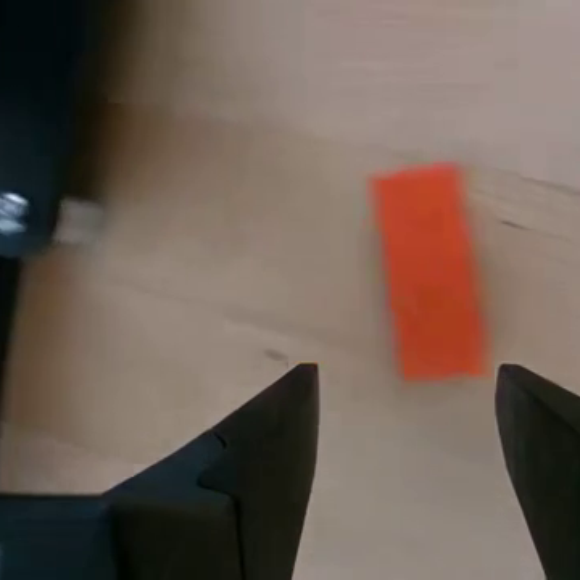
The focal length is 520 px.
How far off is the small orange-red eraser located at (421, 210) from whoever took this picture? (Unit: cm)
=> around 12.7 cm
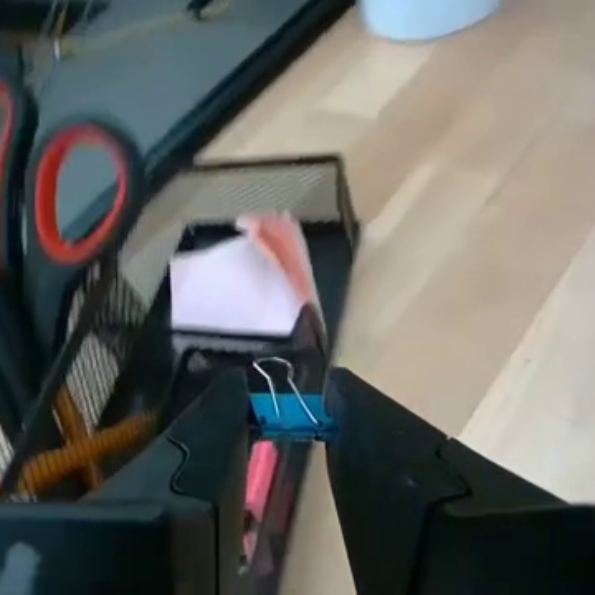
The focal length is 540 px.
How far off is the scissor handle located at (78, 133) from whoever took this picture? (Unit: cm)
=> around 17.1 cm
